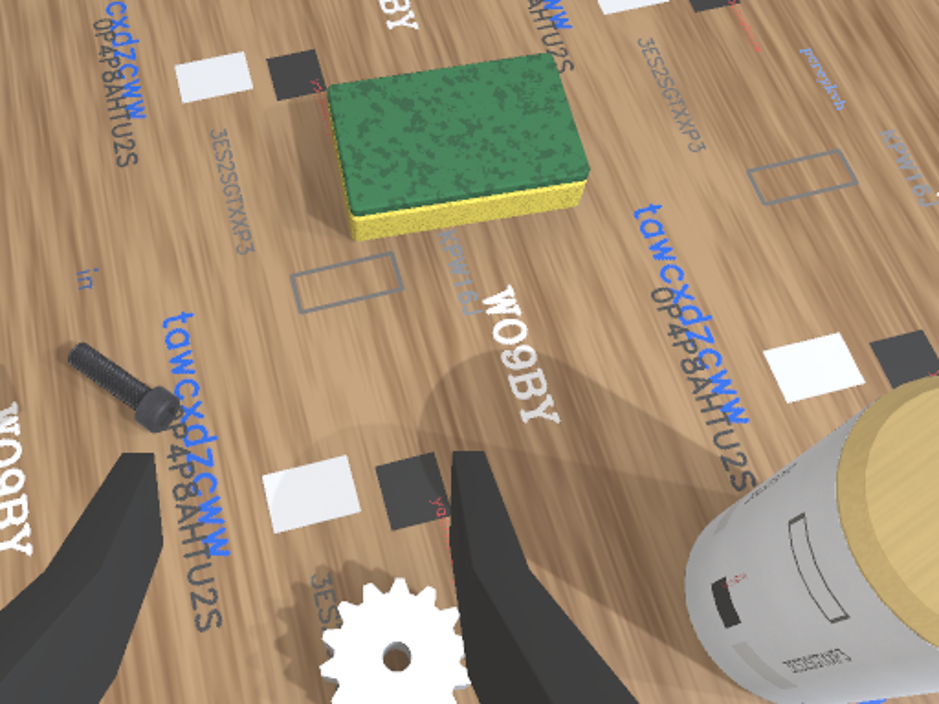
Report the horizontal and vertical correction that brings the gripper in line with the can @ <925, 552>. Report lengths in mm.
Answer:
125 mm right; 41 mm down.
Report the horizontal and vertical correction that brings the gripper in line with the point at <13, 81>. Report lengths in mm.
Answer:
145 mm left; 27 mm up.
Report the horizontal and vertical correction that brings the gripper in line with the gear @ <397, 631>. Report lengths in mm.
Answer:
18 mm right; 116 mm down.
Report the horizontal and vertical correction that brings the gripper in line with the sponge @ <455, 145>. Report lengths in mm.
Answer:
42 mm right; 9 mm up.
